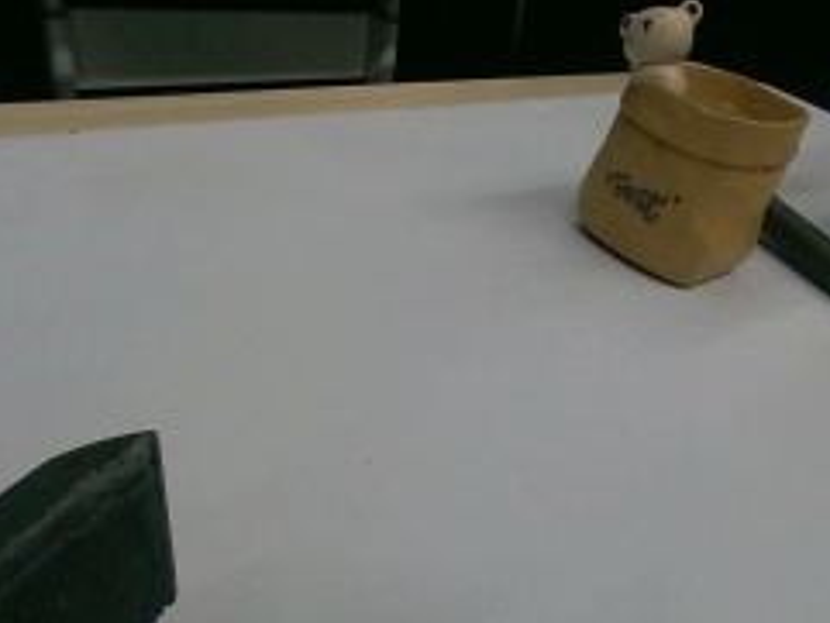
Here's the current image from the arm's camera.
Input: Suppose two copies of the tan pouch slid sideways at the same speed in opposite directions. Which way, left or right, is the one that exits the photo first going?
Output: Right.
Input: Which vertical edge of the frame is not the closest one to the tan pouch, right or left?
Output: Left.
